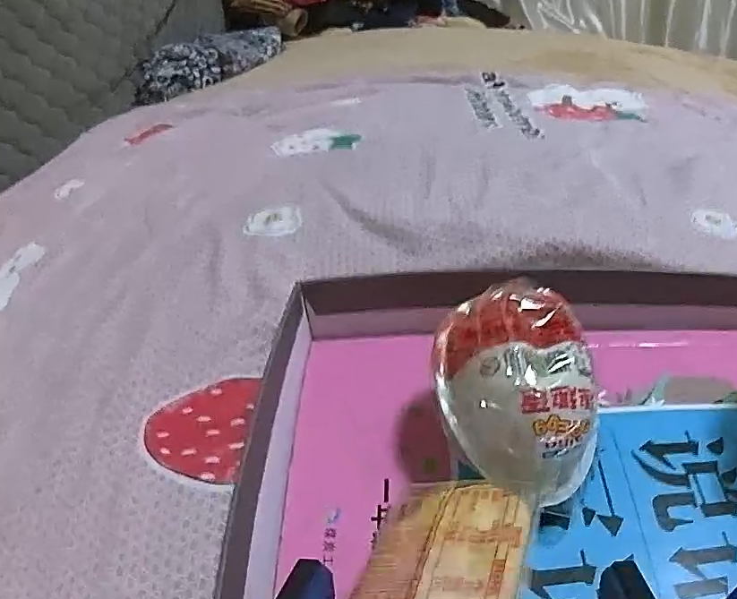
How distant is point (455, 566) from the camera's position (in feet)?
0.360

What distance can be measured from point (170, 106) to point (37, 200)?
0.274 meters

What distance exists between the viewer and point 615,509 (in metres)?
0.156

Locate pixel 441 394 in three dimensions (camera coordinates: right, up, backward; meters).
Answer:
(0.021, -0.027, -0.157)

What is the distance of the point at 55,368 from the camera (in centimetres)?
25.1

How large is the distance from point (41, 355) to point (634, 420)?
28.7cm

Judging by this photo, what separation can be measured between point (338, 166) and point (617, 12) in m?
2.210

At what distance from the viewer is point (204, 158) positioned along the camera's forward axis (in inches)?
17.95

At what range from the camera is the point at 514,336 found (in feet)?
0.522

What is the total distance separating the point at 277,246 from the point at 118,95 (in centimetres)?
78.7

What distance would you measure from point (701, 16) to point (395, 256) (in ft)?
8.396

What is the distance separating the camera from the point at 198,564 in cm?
16.0

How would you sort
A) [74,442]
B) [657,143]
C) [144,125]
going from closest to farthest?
[74,442] < [657,143] < [144,125]

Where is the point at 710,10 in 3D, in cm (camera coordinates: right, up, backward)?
(142.3, 144.1, -193.5)

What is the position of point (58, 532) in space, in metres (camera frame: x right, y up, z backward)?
(-0.121, -0.077, -0.172)

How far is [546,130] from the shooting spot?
45.2cm

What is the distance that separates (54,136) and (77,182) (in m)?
0.347

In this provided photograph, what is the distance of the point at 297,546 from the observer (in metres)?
0.160

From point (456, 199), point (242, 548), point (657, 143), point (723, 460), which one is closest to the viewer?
point (242, 548)

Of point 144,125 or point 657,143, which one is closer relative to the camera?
point 657,143

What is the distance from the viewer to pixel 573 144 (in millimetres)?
418

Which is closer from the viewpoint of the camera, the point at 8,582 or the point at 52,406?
the point at 8,582

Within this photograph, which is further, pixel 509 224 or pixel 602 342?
pixel 509 224
